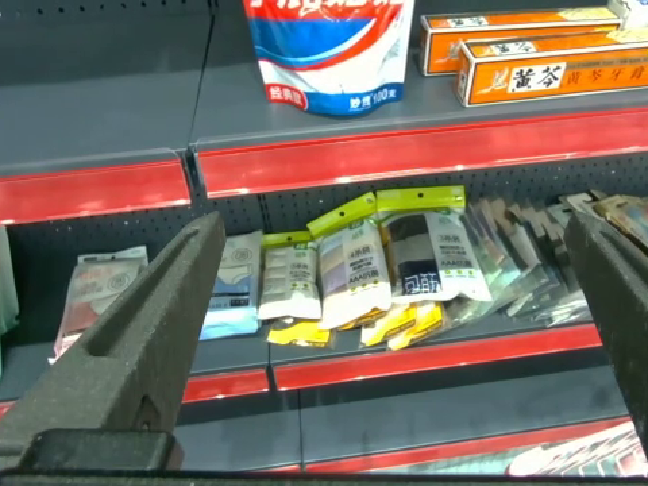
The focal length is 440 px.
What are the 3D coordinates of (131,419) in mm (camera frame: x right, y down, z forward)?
(-34, 31, 81)

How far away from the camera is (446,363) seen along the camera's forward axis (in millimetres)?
664

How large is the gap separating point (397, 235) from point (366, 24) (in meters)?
0.405

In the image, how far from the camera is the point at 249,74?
1.455 ft

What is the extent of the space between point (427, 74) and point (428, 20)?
0.156ft

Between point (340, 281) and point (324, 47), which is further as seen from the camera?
point (340, 281)

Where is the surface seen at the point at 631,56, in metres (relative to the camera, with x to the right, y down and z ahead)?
(0.258, -0.158, 0.352)

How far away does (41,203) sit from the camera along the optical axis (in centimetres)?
38.0

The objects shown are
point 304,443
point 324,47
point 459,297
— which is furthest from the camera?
point 304,443

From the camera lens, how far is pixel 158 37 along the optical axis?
52.0 cm

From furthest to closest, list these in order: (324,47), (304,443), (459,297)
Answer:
(304,443), (459,297), (324,47)

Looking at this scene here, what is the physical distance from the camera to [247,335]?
27.93 inches

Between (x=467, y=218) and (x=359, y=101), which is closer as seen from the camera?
(x=359, y=101)

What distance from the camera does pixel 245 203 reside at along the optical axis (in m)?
0.777

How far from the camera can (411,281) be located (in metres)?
0.625

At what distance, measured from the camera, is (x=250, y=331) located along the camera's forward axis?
2.302ft

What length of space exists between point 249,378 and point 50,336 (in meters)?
0.347

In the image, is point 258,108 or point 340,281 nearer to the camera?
point 258,108

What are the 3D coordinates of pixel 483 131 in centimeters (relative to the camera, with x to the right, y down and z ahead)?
(13.3, -9.3, 35.9)

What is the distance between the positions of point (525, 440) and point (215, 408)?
68.0 cm

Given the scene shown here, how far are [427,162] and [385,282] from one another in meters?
0.307

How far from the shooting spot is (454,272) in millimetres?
624

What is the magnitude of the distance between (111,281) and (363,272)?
421 millimetres
